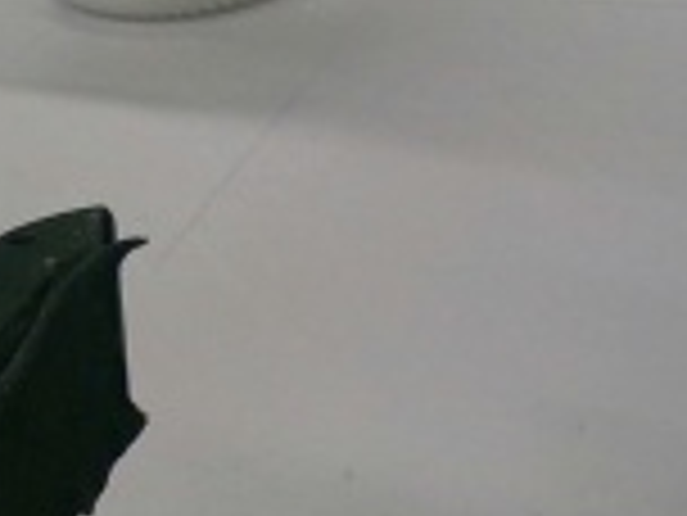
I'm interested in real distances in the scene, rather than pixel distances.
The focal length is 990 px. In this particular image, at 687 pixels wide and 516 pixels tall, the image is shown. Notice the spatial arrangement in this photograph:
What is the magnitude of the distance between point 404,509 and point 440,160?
103 millimetres

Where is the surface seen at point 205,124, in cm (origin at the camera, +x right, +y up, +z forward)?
(-4.1, 4.0, 29.4)

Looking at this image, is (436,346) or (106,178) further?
(106,178)

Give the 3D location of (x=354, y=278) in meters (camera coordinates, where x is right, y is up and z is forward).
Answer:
(0.003, -0.005, 0.231)

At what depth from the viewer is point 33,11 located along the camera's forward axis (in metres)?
0.380

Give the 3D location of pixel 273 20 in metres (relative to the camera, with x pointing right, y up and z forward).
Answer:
(-0.023, 0.080, 0.331)

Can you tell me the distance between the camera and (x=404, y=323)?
0.217m

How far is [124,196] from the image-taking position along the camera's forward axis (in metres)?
0.276

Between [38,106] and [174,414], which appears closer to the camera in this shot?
[174,414]

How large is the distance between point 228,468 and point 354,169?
0.094 metres

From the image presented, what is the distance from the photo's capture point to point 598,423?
0.187m

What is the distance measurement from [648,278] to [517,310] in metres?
0.029

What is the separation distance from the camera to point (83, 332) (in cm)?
8.8

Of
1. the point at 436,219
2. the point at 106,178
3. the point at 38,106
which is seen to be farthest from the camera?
the point at 38,106

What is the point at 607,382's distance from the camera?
194 mm

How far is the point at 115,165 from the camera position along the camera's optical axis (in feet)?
0.947

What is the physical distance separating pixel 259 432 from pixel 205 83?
0.469ft

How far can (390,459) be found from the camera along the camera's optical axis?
0.631 ft

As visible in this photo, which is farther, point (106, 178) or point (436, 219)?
point (106, 178)

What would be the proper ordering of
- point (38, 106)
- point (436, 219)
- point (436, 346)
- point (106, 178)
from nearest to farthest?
point (436, 346) < point (436, 219) < point (106, 178) < point (38, 106)

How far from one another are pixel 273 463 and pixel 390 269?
0.186ft

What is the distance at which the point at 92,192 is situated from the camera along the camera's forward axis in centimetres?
28.1

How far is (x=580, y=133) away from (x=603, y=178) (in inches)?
0.77
